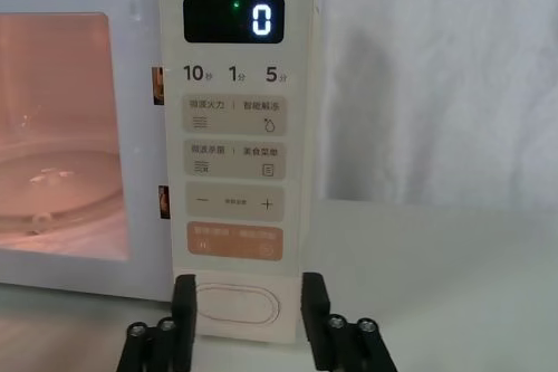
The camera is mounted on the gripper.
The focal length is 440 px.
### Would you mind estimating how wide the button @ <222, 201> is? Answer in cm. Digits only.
2.1

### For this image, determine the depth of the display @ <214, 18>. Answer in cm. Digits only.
22.8

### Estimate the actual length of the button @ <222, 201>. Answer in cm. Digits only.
5.7

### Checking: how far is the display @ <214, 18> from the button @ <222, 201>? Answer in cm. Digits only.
10.4

